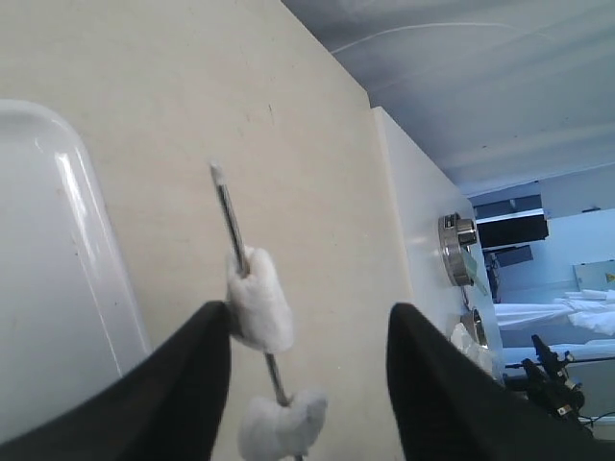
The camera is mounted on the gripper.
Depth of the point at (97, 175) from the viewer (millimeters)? approx. 284 millimeters
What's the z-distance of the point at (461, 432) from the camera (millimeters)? approx. 69 millimeters
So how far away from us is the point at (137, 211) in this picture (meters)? approx. 0.308 meters
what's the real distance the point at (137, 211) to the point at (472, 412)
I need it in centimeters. approx. 27.3 centimeters
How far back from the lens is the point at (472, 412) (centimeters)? approx. 7.2 centimeters
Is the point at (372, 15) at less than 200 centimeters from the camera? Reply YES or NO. YES
